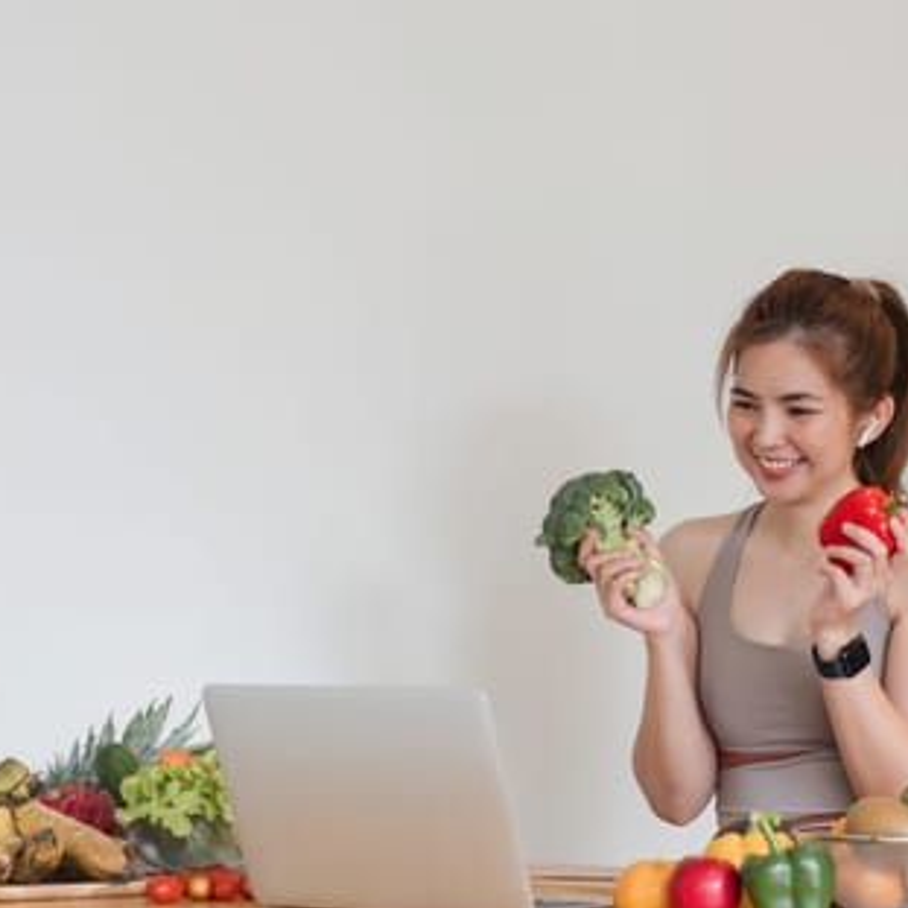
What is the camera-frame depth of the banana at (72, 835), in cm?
261.5
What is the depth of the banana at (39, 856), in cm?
258.8
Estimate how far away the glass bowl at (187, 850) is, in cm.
269.4
